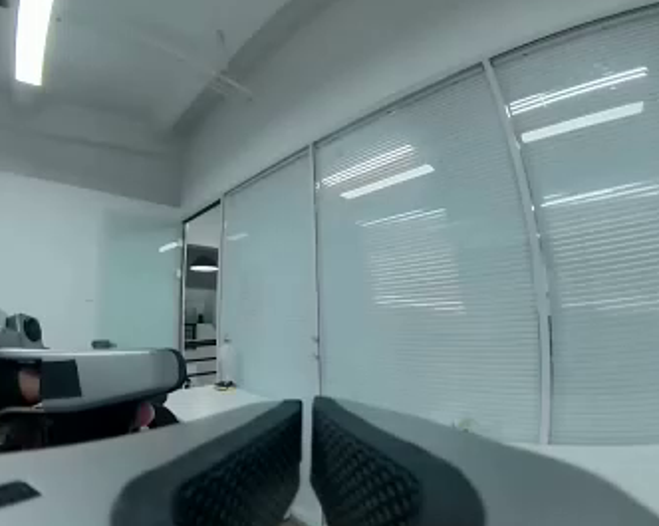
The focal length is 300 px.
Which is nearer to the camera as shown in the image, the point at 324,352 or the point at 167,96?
the point at 324,352

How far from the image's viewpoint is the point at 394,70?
4.758 ft

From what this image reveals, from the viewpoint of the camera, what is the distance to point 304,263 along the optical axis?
175.8 cm

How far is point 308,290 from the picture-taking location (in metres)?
1.713

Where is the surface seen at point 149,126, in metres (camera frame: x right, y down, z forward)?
(-2.060, -1.582, 2.908)

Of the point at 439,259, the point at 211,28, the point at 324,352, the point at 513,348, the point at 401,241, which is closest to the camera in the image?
the point at 513,348

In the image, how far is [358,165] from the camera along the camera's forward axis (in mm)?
1598

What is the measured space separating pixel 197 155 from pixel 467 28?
2818mm

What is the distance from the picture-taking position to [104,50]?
1.780 m

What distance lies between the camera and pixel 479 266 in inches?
45.36

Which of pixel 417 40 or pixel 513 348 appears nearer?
pixel 513 348

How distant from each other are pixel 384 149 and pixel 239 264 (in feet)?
4.437

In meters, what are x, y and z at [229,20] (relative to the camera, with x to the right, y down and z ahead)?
(-0.715, -1.799, 1.763)

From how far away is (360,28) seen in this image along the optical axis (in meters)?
1.617

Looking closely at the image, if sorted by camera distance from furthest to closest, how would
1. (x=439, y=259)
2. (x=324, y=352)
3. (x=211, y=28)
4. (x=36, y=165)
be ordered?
(x=36, y=165)
(x=211, y=28)
(x=324, y=352)
(x=439, y=259)

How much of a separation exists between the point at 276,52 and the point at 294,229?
64.24 inches

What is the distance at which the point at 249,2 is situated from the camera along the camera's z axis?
1639 millimetres

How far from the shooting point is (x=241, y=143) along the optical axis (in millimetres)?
2386

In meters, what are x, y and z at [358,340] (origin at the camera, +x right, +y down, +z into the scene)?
(0.145, 0.386, 1.477)

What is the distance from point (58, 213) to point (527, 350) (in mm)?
3602

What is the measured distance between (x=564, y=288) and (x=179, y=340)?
3183 millimetres

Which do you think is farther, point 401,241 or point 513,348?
point 401,241

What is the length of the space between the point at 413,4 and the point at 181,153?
293.9 centimetres
